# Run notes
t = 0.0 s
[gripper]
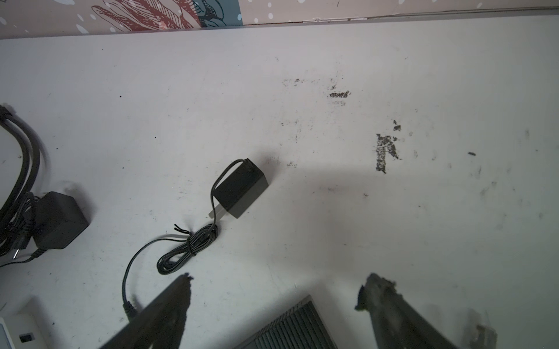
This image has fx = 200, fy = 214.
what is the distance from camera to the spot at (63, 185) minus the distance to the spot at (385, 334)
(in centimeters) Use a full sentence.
How much farther the spot at (63, 185) is than the spot at (385, 334) from the camera: 17.4 cm.

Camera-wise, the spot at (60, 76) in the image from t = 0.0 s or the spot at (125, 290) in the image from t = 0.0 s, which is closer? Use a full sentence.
Of the spot at (60, 76) in the image from t = 0.0 s and the spot at (125, 290) in the image from t = 0.0 s, the one in front from the camera's view is the spot at (125, 290) in the image from t = 0.0 s.

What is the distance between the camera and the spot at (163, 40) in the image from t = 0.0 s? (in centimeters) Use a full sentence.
The distance from the camera to the spot at (163, 40) in the image from t = 0.0 s is 35.6 cm.

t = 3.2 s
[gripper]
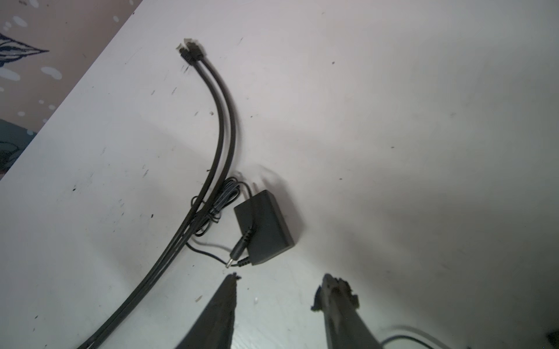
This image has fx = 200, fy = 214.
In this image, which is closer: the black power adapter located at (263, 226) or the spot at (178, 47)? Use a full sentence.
The nearer to the camera, of the black power adapter located at (263, 226) and the spot at (178, 47), is the black power adapter located at (263, 226).

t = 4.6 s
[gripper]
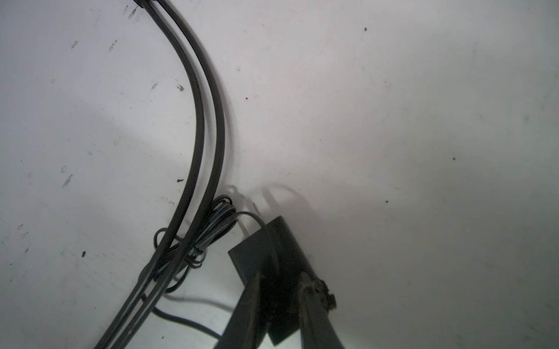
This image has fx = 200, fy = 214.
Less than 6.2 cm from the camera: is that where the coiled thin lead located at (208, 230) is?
No.

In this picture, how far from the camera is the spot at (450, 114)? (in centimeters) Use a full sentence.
The spot at (450, 114) appears at a camera distance of 13.7 cm.

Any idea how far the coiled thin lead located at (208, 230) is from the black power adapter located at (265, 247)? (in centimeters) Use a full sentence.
Taking depth into account, the coiled thin lead located at (208, 230) and the black power adapter located at (265, 247) are 4.1 cm apart.

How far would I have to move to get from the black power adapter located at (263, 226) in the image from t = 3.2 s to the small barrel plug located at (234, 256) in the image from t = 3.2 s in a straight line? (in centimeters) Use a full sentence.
A straight line from the black power adapter located at (263, 226) in the image from t = 3.2 s to the small barrel plug located at (234, 256) in the image from t = 3.2 s would be 3.1 cm long.

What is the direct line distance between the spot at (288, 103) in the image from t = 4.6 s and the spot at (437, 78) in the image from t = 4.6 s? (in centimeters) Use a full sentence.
The vector from the spot at (288, 103) in the image from t = 4.6 s to the spot at (437, 78) in the image from t = 4.6 s has a length of 11.0 cm.

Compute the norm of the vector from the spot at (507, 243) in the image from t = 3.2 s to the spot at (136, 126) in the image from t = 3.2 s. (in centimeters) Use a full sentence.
The 3D distance between the spot at (507, 243) in the image from t = 3.2 s and the spot at (136, 126) in the image from t = 3.2 s comes to 40.9 cm.

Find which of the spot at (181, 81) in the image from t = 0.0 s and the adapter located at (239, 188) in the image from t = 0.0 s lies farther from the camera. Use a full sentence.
As for the spot at (181, 81) in the image from t = 0.0 s and the adapter located at (239, 188) in the image from t = 0.0 s, the farther away is the spot at (181, 81) in the image from t = 0.0 s.

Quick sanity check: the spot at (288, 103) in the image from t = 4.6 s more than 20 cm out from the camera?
No.

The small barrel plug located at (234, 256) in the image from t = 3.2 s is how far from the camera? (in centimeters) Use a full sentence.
From the look of it, the small barrel plug located at (234, 256) in the image from t = 3.2 s is 15.7 cm from the camera.

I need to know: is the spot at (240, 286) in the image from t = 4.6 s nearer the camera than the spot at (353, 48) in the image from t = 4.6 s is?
Yes.

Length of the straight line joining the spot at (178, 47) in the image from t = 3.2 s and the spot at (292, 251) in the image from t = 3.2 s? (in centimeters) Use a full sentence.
The distance of the spot at (178, 47) in the image from t = 3.2 s from the spot at (292, 251) in the image from t = 3.2 s is about 33.8 cm.

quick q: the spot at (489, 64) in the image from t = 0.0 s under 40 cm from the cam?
Yes.

